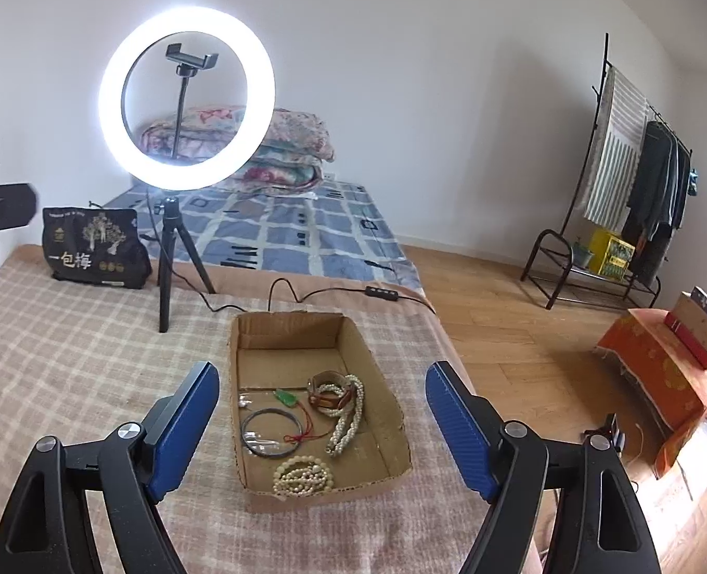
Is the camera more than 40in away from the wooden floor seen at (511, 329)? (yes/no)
Yes

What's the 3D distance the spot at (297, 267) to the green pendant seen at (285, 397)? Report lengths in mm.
Around 383mm

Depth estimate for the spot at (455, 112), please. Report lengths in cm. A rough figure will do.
Around 148cm

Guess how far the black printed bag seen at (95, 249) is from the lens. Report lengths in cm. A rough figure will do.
Around 43cm

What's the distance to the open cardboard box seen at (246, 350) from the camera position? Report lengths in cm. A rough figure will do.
Around 43cm

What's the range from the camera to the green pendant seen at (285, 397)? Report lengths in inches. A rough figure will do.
Around 15in

